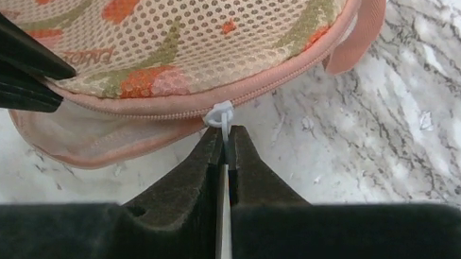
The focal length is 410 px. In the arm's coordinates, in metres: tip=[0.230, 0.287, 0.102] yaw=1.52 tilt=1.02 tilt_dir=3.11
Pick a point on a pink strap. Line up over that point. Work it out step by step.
Pink strap: at (352, 47)
Going straight down, the gripper lands at: (237, 134)
Offset right in the image ~ 0.066 m
Offset up in the image ~ 0.047 m
Image right, in the arm's axes = (cos(yaw), sin(yaw)) = (cos(1.52), sin(1.52)) = (0.051, 0.999)
Image up, in the arm's axes = (-sin(yaw), cos(yaw)) = (-0.999, 0.051)
Move = offset right * image right + offset up * image up = 0.066 * (0.051, 0.999) + 0.047 * (-0.999, 0.051) = (-0.044, 0.068) m
New position = tip + move = (0.230, 0.287) + (-0.044, 0.068) = (0.186, 0.355) m
Distance to move = sqrt((-0.044)**2 + 0.068**2) = 0.081 m
Lined up to begin with (within 0.02 m)? 0.081 >= 0.02, so no
